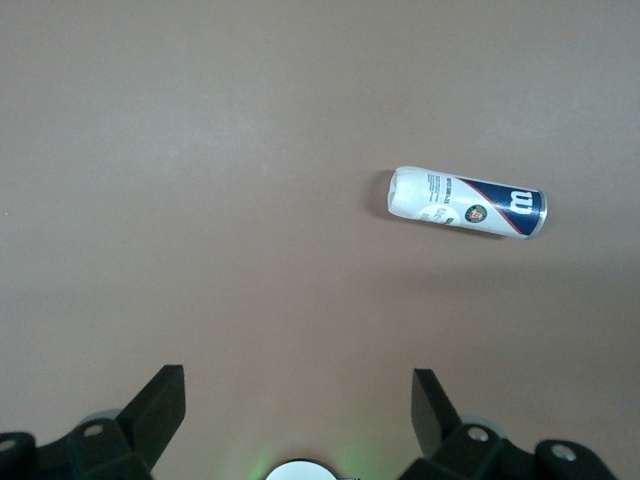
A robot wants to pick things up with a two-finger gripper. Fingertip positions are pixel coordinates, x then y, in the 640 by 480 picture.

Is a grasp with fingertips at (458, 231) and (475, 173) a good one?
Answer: Yes

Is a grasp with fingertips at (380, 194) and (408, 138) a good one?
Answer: No

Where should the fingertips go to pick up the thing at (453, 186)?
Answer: [[456, 231], [470, 171]]

